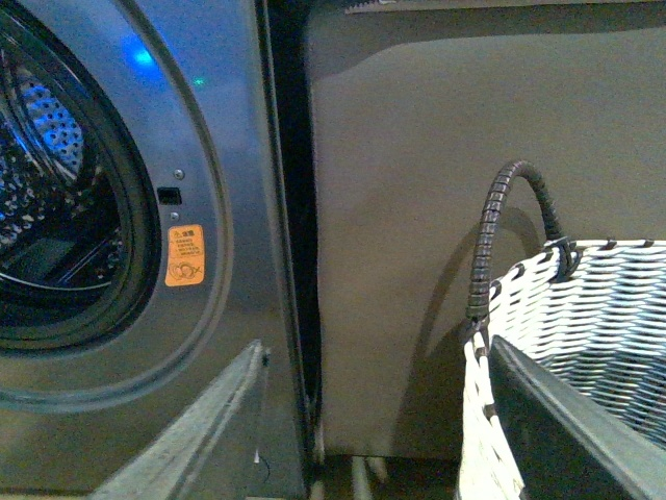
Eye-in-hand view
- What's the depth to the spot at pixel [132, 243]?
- about 33.6 centimetres
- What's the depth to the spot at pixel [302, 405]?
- about 43.2 centimetres
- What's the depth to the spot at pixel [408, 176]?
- about 30.6 centimetres
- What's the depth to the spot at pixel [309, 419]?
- about 45.7 centimetres
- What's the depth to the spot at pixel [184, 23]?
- about 24.6 centimetres
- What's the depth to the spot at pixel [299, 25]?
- about 27.7 centimetres
